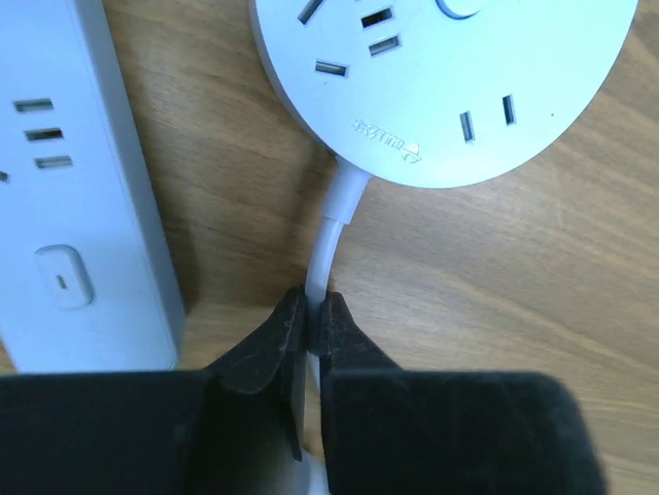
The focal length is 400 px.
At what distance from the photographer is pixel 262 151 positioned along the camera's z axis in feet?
0.420

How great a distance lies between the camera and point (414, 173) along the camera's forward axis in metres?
0.108

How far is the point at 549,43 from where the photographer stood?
9.9cm

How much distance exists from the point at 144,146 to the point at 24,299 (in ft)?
0.174

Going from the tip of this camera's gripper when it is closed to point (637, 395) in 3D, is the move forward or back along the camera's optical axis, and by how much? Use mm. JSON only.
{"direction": "forward", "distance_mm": 60}

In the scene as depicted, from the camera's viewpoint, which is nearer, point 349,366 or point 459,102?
point 349,366

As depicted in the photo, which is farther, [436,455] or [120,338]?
[120,338]

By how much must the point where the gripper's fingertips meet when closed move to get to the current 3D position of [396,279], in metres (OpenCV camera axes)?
(0.031, -0.006, 0.006)

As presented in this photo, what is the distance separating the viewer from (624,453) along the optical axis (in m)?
0.227

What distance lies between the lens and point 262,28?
0.300 ft

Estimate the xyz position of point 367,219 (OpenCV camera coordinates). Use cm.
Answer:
(1.2, -1.2, 14.4)

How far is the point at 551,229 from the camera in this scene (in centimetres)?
16.0

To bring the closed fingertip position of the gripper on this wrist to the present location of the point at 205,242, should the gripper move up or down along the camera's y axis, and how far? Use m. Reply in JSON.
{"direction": "up", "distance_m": 0.020}

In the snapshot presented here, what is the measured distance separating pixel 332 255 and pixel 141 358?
64mm

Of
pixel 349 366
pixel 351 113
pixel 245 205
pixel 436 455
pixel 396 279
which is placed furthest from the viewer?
pixel 396 279

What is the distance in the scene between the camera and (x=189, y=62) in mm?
115

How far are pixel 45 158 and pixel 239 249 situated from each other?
6.1cm

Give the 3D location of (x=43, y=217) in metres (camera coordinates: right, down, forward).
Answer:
(-0.071, -0.009, 0.098)

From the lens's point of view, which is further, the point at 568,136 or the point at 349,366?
the point at 568,136

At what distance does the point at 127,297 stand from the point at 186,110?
0.187ft

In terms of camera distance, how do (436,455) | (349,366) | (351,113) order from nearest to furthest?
(436,455) < (349,366) < (351,113)

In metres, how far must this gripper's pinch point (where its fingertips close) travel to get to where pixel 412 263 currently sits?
0.039

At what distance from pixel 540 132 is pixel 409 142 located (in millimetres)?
36

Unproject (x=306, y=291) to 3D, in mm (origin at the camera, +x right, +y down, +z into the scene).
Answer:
(-9, 12, 133)

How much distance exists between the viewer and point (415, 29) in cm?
9.5

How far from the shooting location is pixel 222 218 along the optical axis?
0.134 meters
